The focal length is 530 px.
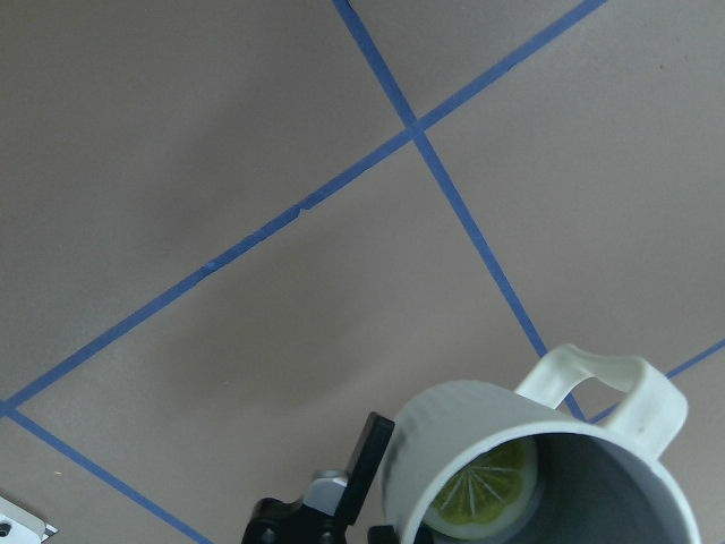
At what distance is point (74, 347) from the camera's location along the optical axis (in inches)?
16.13

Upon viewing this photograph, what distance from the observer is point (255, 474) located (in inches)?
20.06

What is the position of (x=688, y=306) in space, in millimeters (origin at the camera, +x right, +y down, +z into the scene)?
(323, 31, 522)

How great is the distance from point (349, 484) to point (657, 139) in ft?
1.28

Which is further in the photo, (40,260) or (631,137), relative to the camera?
(631,137)

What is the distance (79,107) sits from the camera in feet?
1.09

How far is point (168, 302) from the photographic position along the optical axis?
16.05 inches

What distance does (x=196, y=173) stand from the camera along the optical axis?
14.48 inches

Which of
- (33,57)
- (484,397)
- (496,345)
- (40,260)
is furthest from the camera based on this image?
(496,345)

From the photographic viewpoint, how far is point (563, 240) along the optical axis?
45.6 centimetres

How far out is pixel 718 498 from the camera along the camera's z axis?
2.285ft

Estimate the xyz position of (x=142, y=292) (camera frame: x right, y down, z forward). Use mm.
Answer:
(-168, 14, 400)

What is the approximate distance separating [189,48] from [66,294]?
200 millimetres

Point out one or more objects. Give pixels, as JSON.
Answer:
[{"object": "lemon", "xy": [487, 496]}]

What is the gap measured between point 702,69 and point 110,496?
62.4cm

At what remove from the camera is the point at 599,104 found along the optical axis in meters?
0.40

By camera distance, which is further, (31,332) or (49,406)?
(49,406)

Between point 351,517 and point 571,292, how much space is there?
362mm
